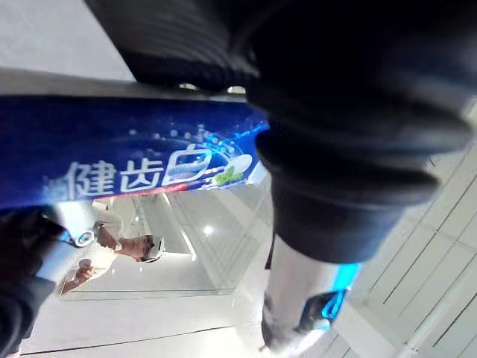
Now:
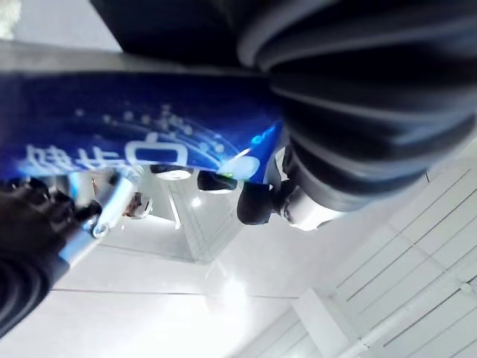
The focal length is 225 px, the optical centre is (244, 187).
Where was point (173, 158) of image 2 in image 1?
moved
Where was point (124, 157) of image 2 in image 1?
moved
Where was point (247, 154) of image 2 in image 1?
moved
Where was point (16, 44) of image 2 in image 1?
moved
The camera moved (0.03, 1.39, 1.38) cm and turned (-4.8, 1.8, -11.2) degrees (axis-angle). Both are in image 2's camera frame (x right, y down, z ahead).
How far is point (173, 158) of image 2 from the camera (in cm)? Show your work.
In image 1: it moved, so can't triangulate
Estimated depth ≈ 11.7 cm
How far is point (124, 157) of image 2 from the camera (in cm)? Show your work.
In image 1: it moved, so can't triangulate
Estimated depth ≈ 11.3 cm
